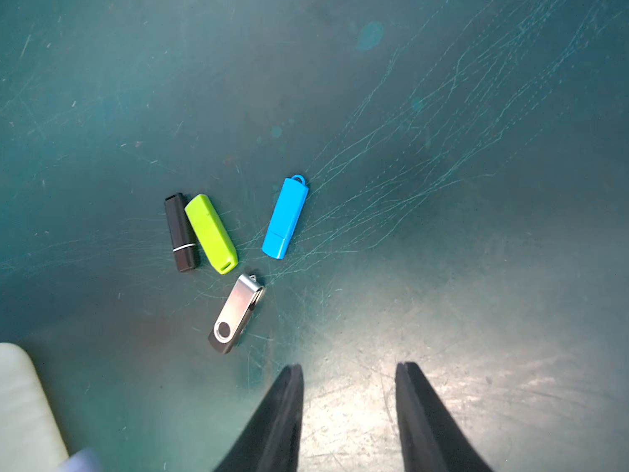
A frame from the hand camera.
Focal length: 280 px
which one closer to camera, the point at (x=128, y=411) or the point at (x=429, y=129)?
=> Closer: the point at (x=429, y=129)
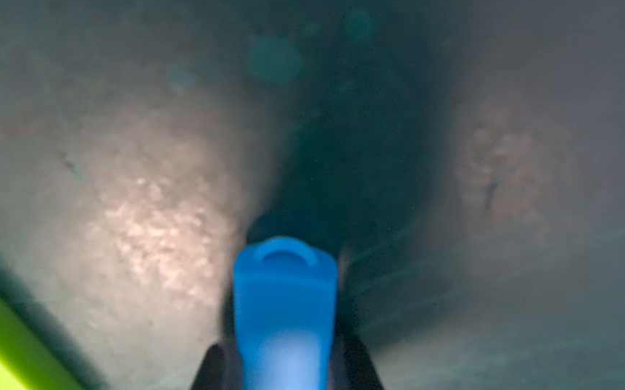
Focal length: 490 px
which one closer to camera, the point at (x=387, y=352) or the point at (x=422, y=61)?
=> Closer: the point at (x=422, y=61)
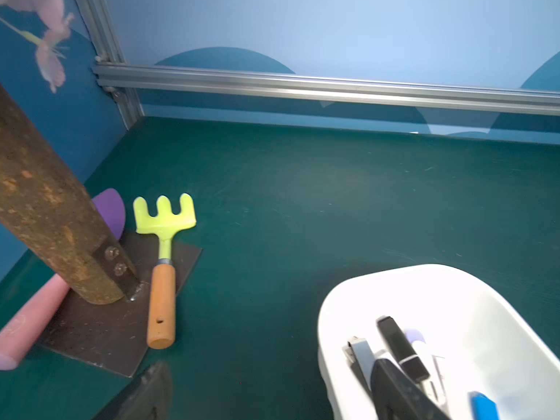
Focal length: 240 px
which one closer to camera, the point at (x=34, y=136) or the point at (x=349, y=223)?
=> Closer: the point at (x=34, y=136)
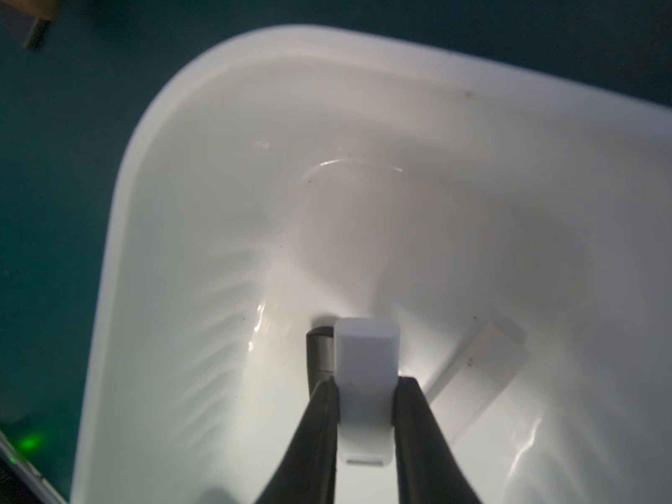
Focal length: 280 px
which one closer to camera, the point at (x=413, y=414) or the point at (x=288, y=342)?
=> Closer: the point at (x=413, y=414)
